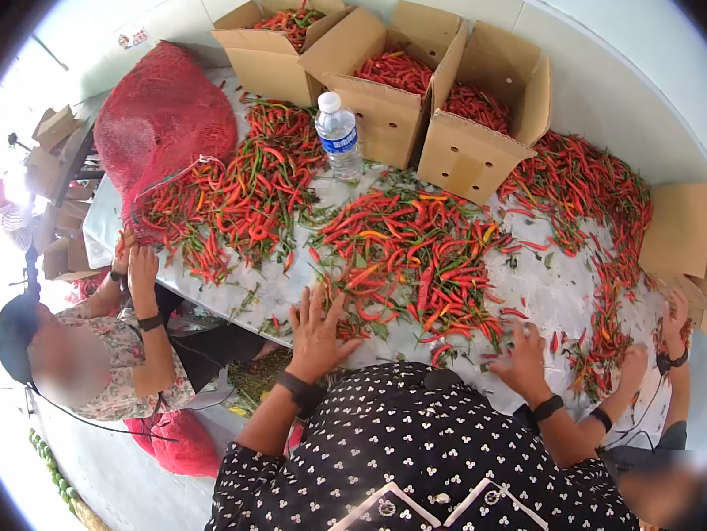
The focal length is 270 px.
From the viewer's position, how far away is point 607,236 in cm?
49.0

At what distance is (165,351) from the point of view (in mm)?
472

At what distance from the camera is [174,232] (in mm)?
539

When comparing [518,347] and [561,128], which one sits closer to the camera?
[518,347]

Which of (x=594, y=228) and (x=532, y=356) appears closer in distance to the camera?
(x=532, y=356)

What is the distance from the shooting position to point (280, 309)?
494mm

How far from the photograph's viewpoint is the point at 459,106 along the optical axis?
0.419m

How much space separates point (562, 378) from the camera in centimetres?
42.9

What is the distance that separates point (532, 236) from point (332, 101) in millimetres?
482

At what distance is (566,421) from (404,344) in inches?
13.08

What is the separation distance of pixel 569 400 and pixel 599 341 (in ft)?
0.534

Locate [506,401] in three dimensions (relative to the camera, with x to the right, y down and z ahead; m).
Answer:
(0.308, 0.273, 0.435)

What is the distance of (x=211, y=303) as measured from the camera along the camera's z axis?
50.5cm

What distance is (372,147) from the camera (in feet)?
1.646

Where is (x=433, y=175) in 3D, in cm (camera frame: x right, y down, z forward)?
(15.2, -17.4, 48.7)

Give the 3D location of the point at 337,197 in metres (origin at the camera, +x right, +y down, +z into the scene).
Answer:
(-0.032, -0.137, 0.533)

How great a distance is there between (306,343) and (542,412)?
1.358 ft

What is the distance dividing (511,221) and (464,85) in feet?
1.041

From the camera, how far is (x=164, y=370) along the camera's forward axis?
46.8 cm

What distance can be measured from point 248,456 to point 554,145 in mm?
877
